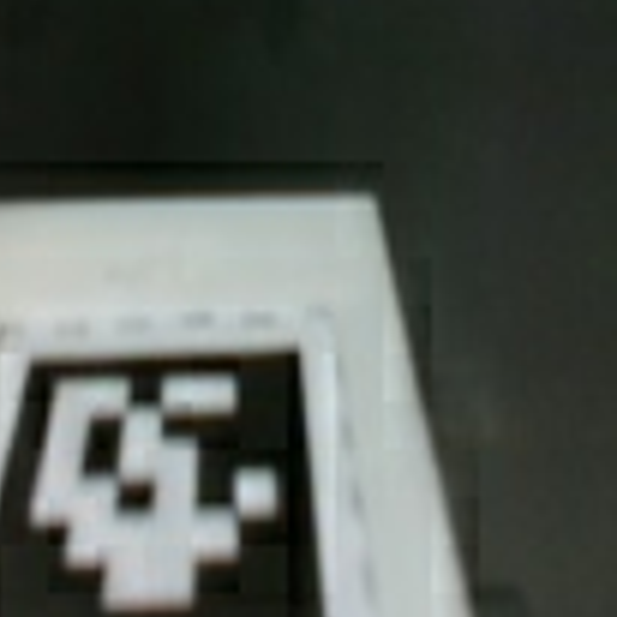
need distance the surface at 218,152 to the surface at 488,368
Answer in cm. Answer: 4.6
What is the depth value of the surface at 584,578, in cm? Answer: 15.8
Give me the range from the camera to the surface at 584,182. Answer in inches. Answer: 5.6
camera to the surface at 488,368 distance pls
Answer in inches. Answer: 5.8
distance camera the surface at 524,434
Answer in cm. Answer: 15.1
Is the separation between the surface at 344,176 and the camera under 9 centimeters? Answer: No
